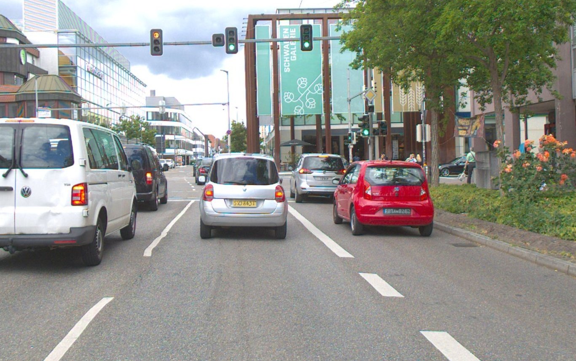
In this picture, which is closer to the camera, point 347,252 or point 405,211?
point 347,252

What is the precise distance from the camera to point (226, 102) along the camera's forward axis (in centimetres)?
5806

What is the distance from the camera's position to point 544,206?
44.0 ft

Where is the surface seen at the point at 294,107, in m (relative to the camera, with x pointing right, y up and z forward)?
(0.52, 5.95, 58.13)

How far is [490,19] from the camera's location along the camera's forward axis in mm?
14572

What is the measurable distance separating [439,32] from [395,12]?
6.31 ft

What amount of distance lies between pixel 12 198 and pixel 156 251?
2.86 meters

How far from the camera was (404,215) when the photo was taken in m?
13.3

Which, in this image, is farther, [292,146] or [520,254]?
[292,146]

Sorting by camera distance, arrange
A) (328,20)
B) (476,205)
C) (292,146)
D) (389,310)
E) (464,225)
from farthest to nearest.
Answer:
(292,146) > (328,20) > (476,205) > (464,225) > (389,310)

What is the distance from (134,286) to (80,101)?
63.1m

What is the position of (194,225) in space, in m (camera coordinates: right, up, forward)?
(-2.12, -0.97, 15.32)

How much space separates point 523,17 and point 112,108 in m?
47.4

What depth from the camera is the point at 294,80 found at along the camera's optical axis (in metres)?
58.0

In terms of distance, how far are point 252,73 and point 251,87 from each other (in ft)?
3.73

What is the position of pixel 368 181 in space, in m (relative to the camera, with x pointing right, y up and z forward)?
(1.58, -0.02, 13.49)

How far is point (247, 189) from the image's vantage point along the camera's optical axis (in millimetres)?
12333

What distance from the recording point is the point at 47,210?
8.67m

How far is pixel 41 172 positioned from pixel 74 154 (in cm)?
47

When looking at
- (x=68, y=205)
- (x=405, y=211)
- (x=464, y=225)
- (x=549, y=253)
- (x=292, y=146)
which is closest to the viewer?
(x=68, y=205)

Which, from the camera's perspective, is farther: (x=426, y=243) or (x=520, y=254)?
(x=426, y=243)

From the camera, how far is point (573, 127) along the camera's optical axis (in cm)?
2623

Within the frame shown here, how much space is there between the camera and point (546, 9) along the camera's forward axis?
14163mm
